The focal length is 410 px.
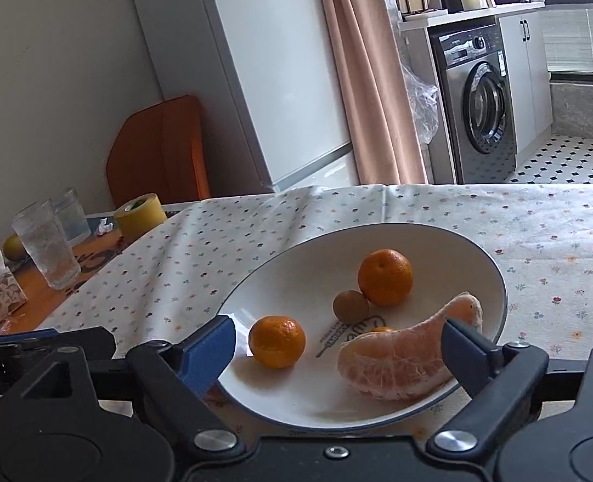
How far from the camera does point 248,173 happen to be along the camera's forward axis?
1150 mm

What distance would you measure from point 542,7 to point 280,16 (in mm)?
2051

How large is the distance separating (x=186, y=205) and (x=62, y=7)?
1.032 metres

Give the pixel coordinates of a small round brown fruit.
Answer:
(350, 305)

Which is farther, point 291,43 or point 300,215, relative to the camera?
point 291,43

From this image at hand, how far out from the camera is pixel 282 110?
109.0 cm

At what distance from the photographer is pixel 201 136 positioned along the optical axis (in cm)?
114.2

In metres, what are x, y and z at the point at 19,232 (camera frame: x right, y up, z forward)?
(-0.412, 0.008, 0.503)

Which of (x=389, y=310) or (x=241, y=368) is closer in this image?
(x=241, y=368)

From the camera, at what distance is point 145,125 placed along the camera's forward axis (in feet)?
4.185

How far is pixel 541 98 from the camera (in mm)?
2070

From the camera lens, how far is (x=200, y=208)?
25.48 inches

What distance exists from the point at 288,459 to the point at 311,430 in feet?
0.496

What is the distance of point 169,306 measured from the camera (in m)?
0.401

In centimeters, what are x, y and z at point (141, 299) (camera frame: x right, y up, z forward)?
(-17.8, -6.7, 44.0)

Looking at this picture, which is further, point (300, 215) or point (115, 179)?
point (115, 179)

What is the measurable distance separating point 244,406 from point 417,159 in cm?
126.9

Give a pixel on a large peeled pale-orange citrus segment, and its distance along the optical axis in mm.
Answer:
[401, 364], 220 mm

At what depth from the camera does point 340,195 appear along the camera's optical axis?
0.515m
